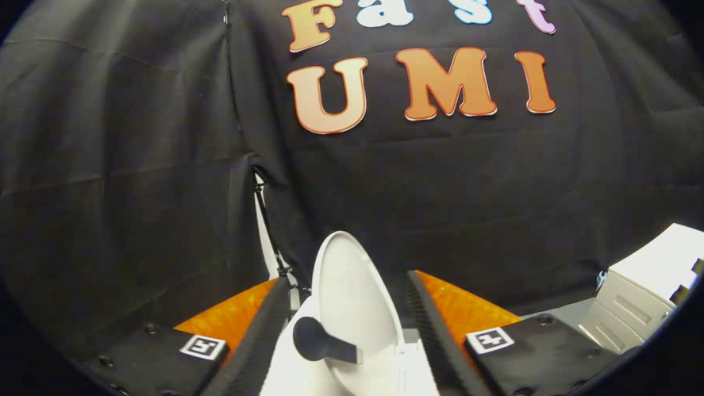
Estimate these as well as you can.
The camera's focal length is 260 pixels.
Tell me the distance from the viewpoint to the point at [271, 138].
approx. 1129 millimeters
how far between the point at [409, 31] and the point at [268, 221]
approx. 1261 millimeters
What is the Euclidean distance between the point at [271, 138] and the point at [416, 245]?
approx. 867 millimeters
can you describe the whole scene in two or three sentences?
a black cloth fills most of the background, with colourful letters reading "fast umi" near the top. at the bottom, two orange and black gripper fingers with black and white square markers sit either side of a white object with an upright oval part. a white boxy thing is off to the right.
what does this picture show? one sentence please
a gripper with orange fingers is in front of a white object with a raised oval part, with a black cloth behind it that has colourful letters spelling "fast umi".
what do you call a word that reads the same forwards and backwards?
it's called a palindrome, like "level".
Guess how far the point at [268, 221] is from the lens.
approx. 1334 millimeters
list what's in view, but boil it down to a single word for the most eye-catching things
letters
